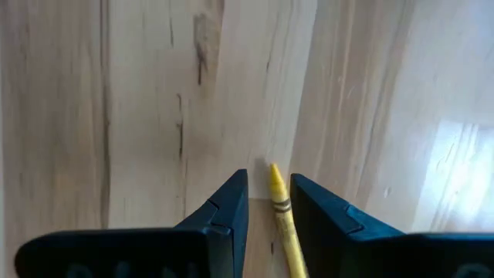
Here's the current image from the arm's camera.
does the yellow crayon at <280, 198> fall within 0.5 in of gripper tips no
